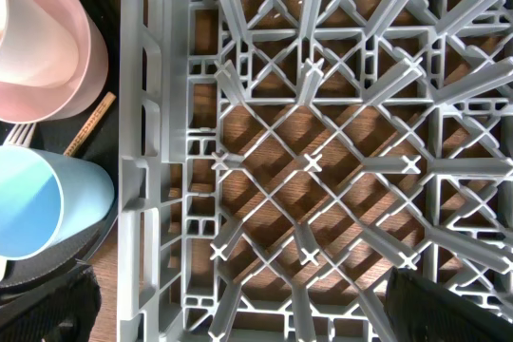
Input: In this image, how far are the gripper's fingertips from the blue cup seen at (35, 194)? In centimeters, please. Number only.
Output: 24.2
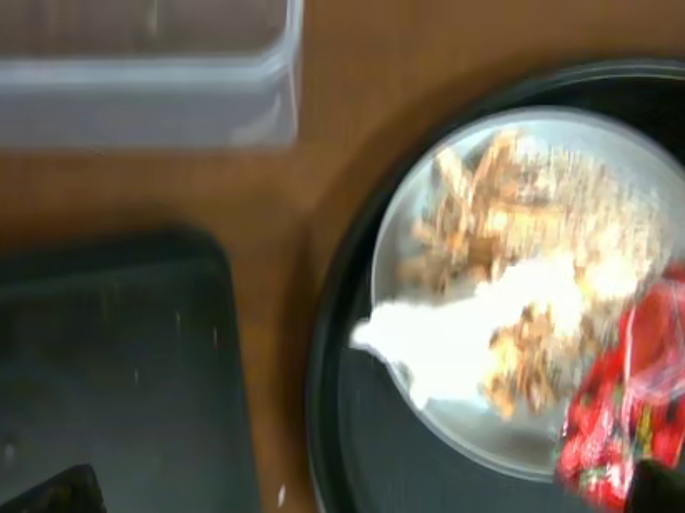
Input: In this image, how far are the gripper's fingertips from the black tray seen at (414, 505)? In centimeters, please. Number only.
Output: 19.6
